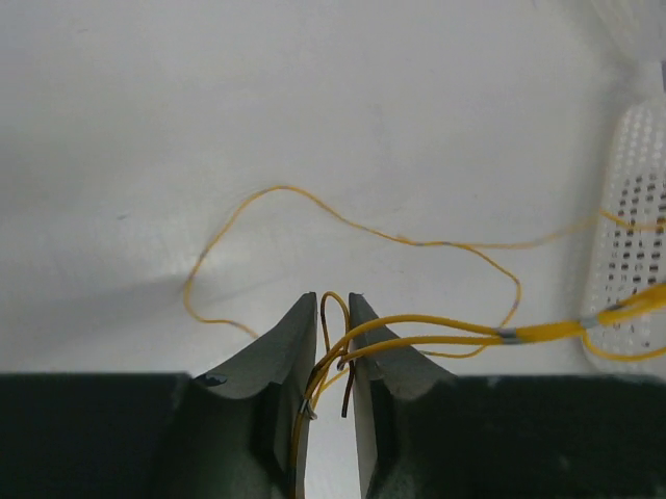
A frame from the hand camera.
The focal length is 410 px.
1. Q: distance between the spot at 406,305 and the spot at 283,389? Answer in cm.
The 3D distance between the spot at 406,305 and the spot at 283,389 comes to 22.5 cm.
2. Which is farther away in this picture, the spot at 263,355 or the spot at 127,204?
In terms of distance to the camera, between the spot at 263,355 and the spot at 127,204 the larger belongs to the spot at 127,204.
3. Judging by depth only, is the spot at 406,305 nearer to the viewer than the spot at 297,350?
no
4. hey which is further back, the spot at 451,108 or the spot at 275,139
Checking the spot at 451,108 against the spot at 275,139, the farther from the camera turns out to be the spot at 451,108.
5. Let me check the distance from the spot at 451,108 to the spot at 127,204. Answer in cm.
distance from the spot at 451,108 to the spot at 127,204 is roughly 23.6 cm
